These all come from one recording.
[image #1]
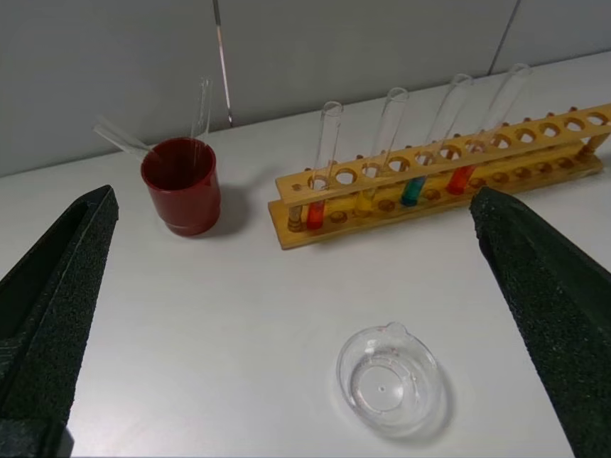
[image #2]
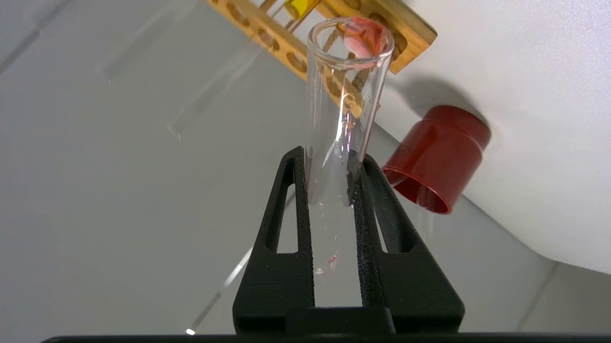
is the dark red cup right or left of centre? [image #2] right
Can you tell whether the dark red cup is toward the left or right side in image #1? left
